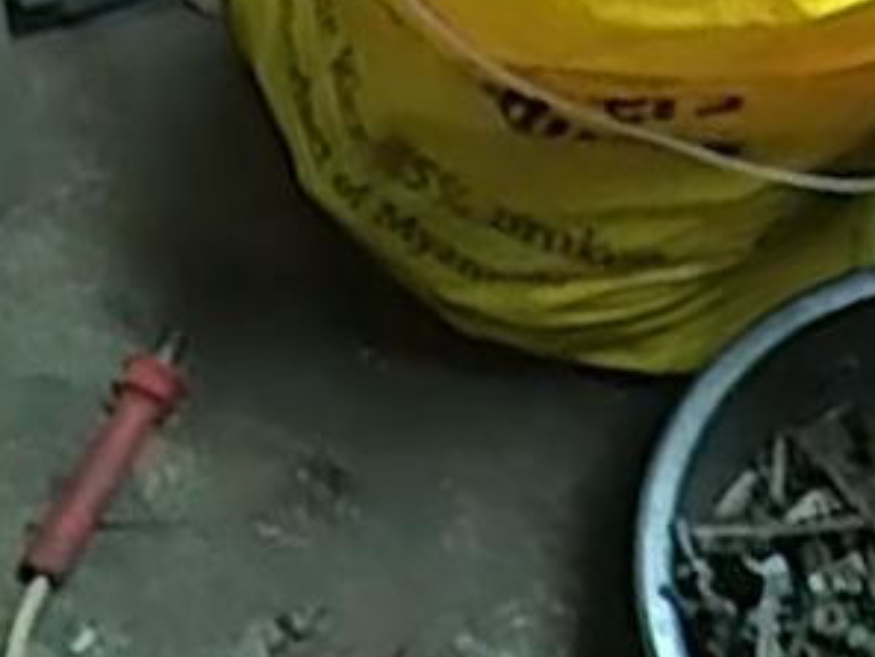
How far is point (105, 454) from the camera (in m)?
0.871
